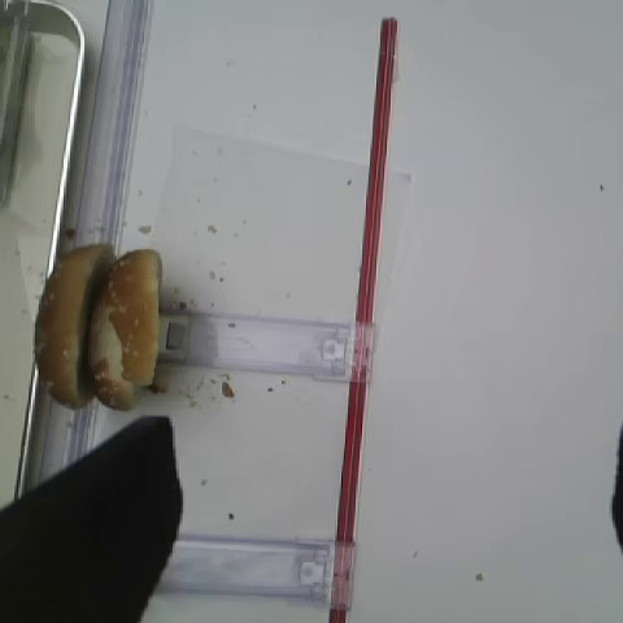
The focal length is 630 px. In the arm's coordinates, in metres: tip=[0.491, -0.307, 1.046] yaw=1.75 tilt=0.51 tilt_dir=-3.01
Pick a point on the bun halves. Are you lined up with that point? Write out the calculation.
Bun halves: pixel (99, 327)
Spot straight below the gripper: (381, 400)
Error right in the picture ≈ -0.141 m
Error up in the picture ≈ 0.039 m
Picture right, in the arm's axes = (cos(yaw), sin(yaw)) = (cos(1.75), sin(1.75)) = (-0.178, 0.984)
Picture up, in the arm's axes = (-sin(yaw), cos(yaw)) = (-0.984, -0.178)
Move = error right × picture right + error up × picture up = -0.141 × (-0.178, 0.984) + 0.039 × (-0.984, -0.178) = (-0.013, -0.146) m
Target = tip + move = (0.491, -0.307) + (-0.013, -0.146) = (0.478, -0.453) m
Length of the move = √((-0.013)² + (-0.146)²) = 0.147 m
Lined up (within 0.02 m)? 0.147 ≥ 0.02, so no
